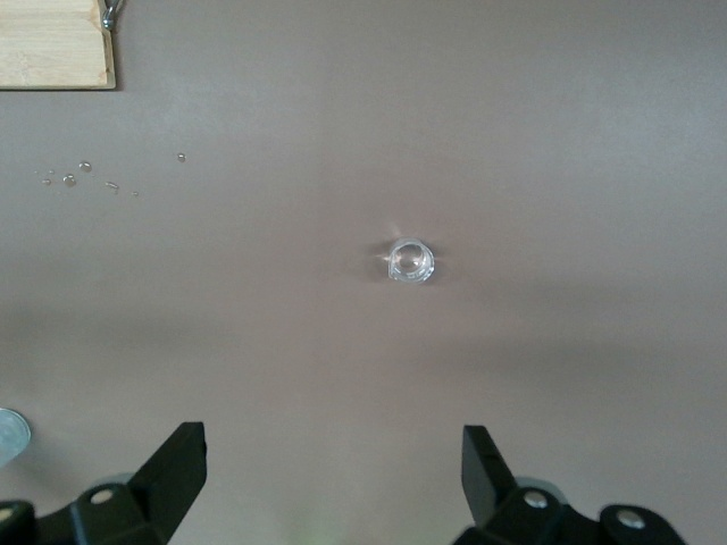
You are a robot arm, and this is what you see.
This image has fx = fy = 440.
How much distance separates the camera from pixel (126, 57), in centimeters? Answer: 49.6 centimeters
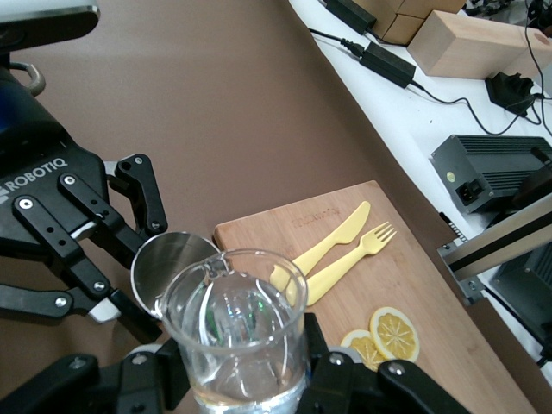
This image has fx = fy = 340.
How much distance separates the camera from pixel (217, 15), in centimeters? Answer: 58.2 centimeters
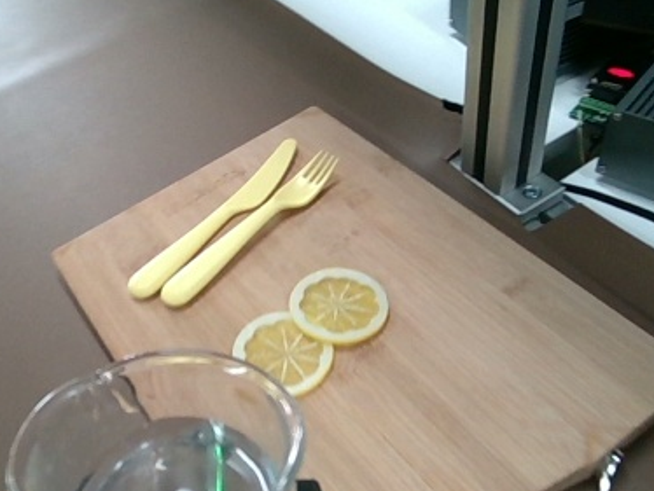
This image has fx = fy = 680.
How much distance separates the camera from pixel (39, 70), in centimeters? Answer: 68.2 centimeters
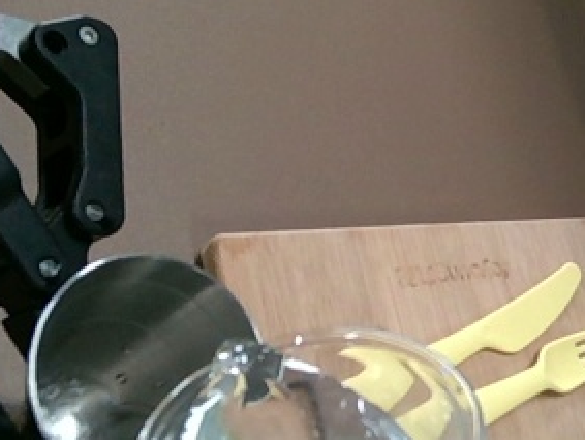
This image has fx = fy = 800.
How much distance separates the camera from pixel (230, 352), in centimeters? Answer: 15.9 centimeters
